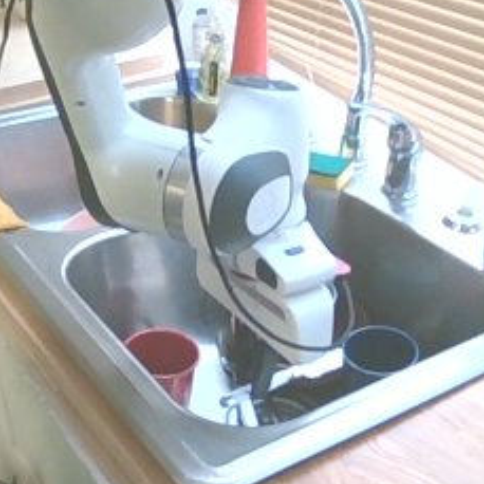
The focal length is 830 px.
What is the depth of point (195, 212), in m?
0.670
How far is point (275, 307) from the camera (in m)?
0.804
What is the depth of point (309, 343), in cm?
78.1
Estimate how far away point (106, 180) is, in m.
0.705
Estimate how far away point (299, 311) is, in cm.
76.3
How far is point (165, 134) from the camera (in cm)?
70.4
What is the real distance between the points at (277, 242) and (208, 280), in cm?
15.2
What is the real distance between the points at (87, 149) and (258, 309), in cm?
23.9
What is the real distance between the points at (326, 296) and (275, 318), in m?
0.057
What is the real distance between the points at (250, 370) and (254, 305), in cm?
9.9
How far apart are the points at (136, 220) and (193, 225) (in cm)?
6.2
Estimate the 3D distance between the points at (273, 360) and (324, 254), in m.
0.151
